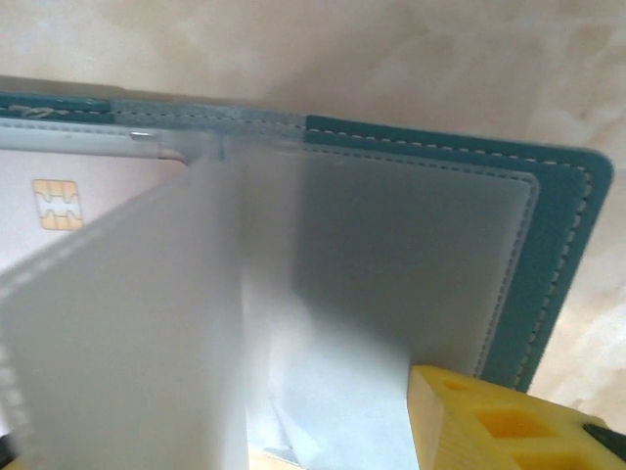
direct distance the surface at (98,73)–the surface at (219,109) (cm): 2.6
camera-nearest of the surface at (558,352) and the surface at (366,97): surface at (366,97)
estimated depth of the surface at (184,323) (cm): 8.5
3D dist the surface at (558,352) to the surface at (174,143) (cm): 13.3
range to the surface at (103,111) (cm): 8.1
